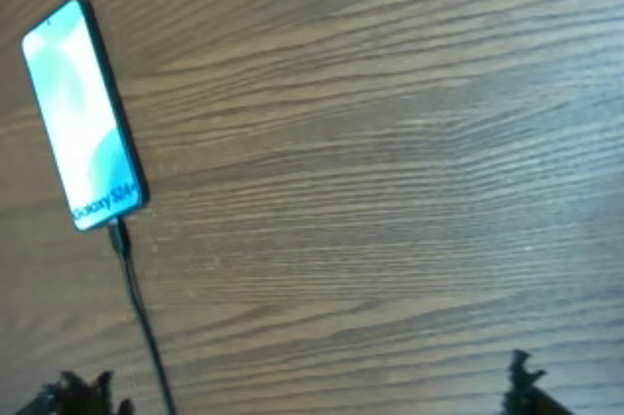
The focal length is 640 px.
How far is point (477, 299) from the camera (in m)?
0.33
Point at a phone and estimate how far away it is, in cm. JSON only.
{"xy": [63, 48], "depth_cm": 46.2}
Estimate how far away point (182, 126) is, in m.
0.42
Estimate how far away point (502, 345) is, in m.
0.33
